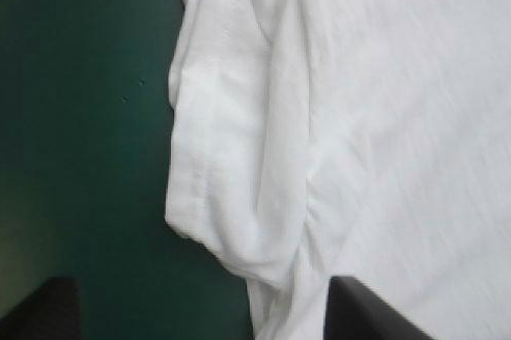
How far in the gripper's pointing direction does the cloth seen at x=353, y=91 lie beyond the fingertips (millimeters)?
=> 173 mm.
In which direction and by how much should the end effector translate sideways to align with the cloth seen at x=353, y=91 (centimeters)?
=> Right 8.2 cm.
